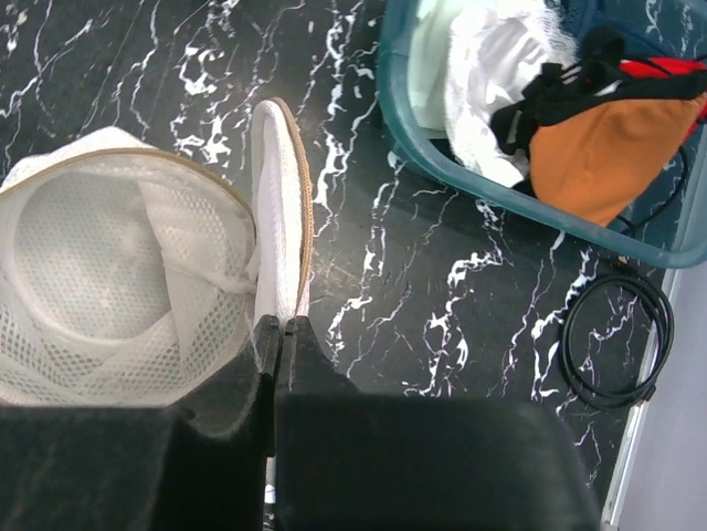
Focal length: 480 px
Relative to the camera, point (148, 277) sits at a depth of 0.314 metres.
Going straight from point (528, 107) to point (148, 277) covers 0.338 metres.
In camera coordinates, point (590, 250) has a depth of 0.522 metres.
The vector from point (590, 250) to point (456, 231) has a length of 0.161 metres.
